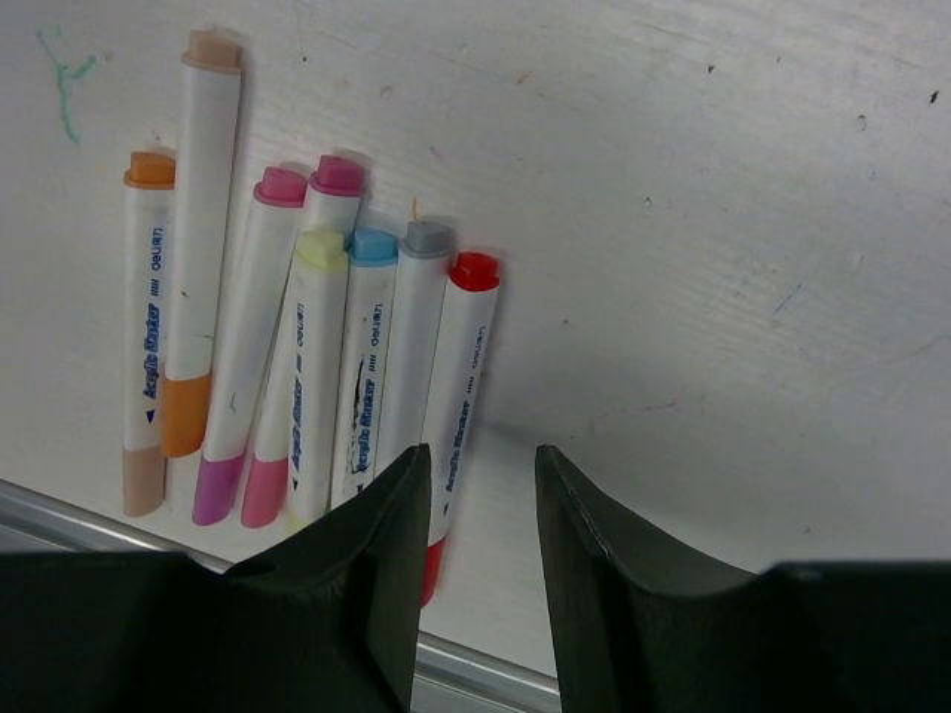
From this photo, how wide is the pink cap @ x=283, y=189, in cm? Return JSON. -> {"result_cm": 1.1}
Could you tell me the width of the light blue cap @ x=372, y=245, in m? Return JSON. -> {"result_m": 0.011}
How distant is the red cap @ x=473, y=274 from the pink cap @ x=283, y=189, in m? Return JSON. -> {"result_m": 0.052}
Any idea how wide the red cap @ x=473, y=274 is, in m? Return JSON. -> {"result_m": 0.011}
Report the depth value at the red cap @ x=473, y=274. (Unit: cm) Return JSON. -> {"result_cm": 14.3}
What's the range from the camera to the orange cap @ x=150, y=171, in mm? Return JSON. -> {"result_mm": 146}
